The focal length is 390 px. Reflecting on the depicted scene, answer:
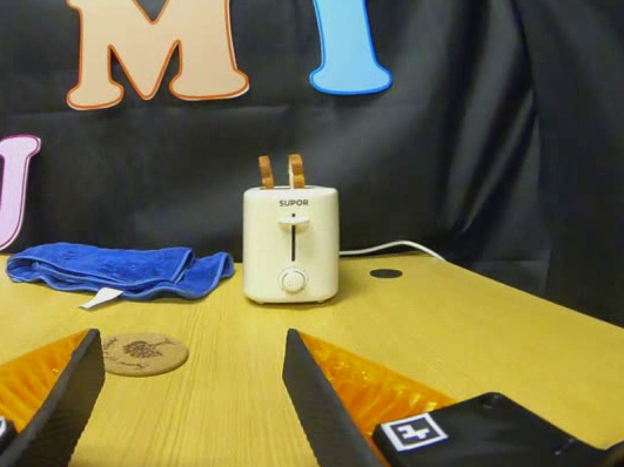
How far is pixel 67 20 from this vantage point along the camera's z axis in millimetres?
505

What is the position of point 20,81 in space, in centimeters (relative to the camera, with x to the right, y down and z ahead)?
(-56.9, -33.6, 51.8)

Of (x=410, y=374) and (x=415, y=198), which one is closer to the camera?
(x=410, y=374)

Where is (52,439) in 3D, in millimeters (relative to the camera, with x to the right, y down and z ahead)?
(-62, 70, 70)

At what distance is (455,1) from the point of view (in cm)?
59.1

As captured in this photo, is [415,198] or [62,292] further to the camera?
[415,198]

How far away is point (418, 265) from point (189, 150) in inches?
17.87

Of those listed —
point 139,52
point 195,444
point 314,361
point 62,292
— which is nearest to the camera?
point 314,361

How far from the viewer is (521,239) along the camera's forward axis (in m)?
0.705

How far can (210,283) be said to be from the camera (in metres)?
0.505

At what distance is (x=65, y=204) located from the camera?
1.990 feet

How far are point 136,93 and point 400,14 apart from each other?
0.539 meters

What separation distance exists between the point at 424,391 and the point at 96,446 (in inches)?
7.75

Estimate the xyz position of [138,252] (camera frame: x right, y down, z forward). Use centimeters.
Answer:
(-28.2, 4.3, 56.9)

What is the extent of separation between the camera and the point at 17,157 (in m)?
0.546

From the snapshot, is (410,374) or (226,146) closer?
(410,374)

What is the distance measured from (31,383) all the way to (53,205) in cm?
67.2

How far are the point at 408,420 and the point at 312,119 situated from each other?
60.3 centimetres

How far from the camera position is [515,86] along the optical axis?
0.637m

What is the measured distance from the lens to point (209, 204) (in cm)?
63.5

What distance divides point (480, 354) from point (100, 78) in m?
0.744

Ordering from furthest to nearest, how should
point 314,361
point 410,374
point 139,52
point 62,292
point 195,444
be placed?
point 139,52, point 62,292, point 410,374, point 195,444, point 314,361

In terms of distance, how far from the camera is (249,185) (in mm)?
634
